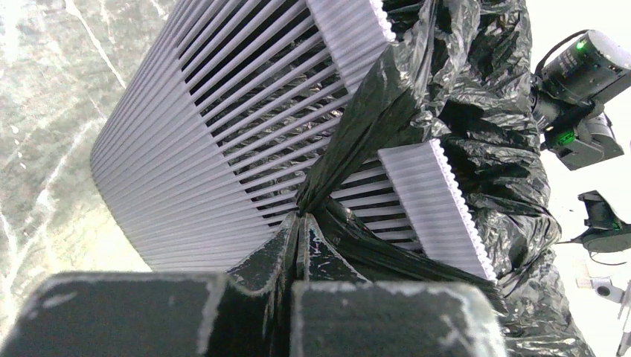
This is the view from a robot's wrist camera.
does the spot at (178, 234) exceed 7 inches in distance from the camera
yes
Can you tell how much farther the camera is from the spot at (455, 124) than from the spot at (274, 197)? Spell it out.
five inches
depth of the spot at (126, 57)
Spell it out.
thirteen inches
